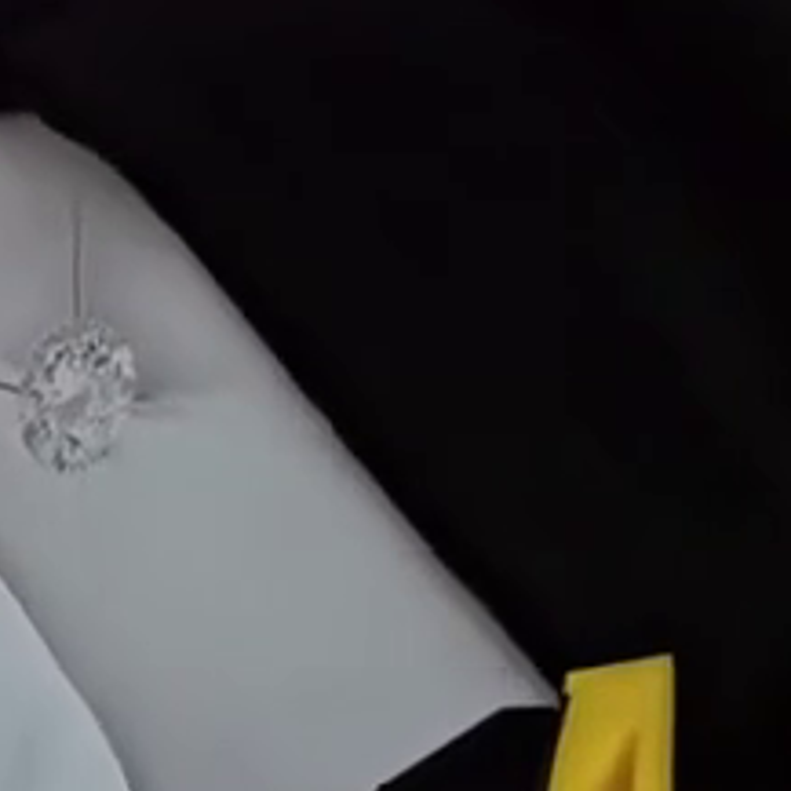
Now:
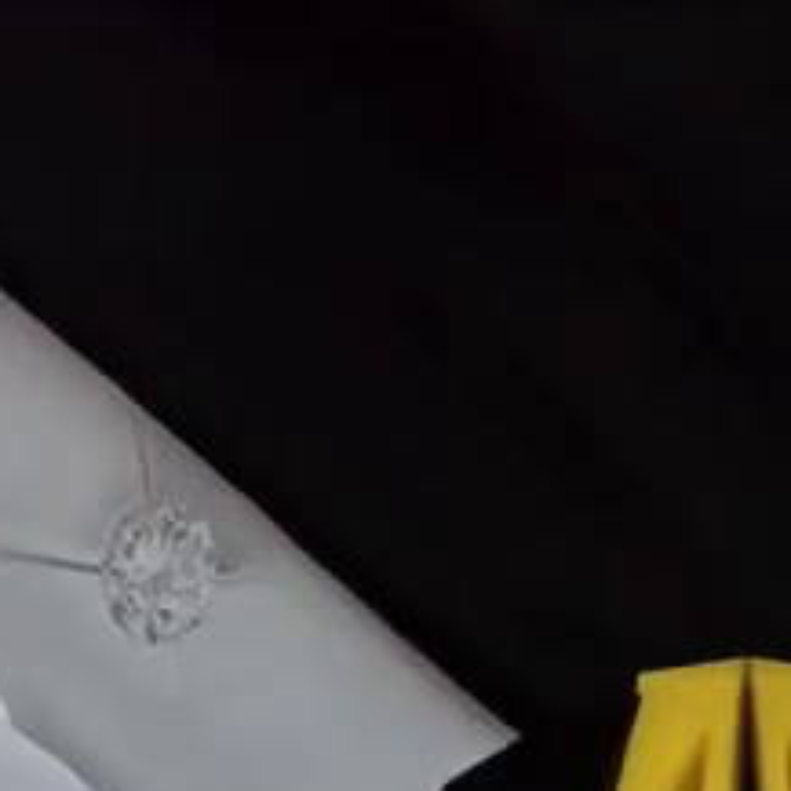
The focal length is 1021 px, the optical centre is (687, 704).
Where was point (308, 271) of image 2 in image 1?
[269, 96]
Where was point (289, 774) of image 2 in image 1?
[177, 625]
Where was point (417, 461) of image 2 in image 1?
[350, 302]
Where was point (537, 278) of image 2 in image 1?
[504, 122]
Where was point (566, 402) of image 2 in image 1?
[515, 255]
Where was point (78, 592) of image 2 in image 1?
out of view
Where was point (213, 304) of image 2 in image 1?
[169, 123]
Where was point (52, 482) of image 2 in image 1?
out of view
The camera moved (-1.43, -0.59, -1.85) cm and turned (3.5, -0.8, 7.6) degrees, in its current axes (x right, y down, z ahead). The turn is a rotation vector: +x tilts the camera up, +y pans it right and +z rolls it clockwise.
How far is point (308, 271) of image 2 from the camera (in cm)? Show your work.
In image 1: (269, 96)
Lens distortion: too large to triangulate
Depth ≈ 20.6 cm
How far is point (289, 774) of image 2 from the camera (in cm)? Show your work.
In image 1: (177, 625)
Lens distortion: too large to triangulate
Depth ≈ 21.2 cm
